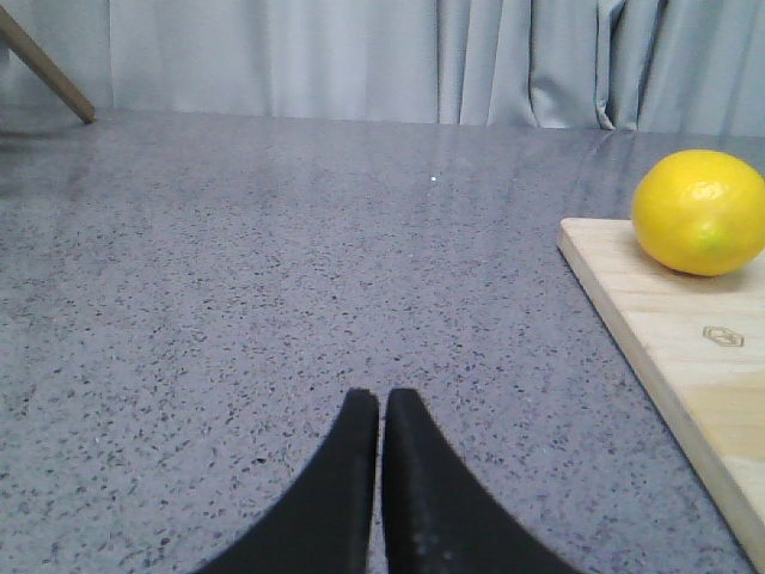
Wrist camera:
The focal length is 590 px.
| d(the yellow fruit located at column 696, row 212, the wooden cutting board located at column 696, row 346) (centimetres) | 6.9 |
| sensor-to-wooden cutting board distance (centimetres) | 26.3 |
